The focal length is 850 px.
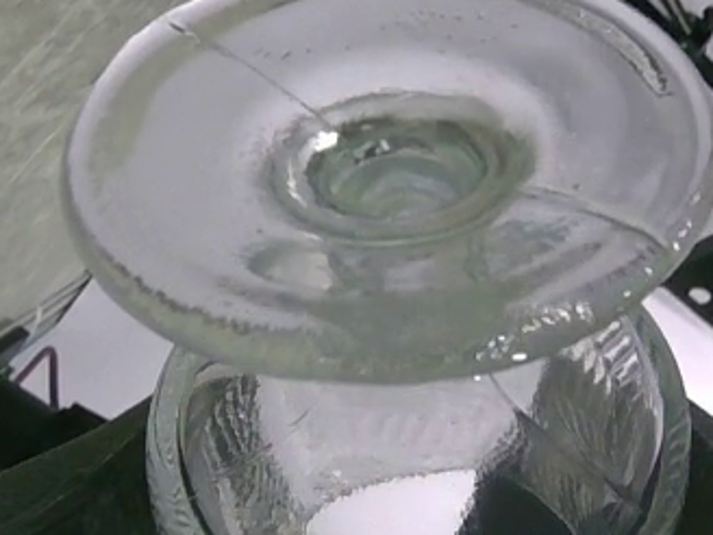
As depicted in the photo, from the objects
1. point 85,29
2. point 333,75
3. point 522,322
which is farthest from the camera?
point 85,29

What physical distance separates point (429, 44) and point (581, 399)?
0.05 metres

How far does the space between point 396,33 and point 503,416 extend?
0.05 m

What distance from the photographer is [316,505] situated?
0.10m

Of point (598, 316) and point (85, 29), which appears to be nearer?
point (598, 316)

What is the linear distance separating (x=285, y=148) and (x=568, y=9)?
3.8 cm

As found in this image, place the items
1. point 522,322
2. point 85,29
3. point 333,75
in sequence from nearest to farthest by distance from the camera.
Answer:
point 522,322
point 333,75
point 85,29

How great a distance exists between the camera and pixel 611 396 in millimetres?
102

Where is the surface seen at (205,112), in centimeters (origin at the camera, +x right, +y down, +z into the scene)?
(-1.5, -1.6, 9.1)

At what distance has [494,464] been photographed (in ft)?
0.33

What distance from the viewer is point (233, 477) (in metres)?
0.10

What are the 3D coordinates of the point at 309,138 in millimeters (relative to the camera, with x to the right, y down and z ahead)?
(-5, -14, 92)

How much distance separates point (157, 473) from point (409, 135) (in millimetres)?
50

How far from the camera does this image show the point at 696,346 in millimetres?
923

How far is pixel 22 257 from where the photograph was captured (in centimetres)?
56.2

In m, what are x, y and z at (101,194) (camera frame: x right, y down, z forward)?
(-0.024, -0.007, 0.084)

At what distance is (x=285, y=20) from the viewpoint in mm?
99

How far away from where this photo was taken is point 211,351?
2.97 inches

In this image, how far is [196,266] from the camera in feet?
0.26

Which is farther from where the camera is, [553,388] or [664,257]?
[553,388]

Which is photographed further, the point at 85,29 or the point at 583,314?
the point at 85,29

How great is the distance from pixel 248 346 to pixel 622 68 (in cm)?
5.2

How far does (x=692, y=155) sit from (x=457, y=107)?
0.03 metres
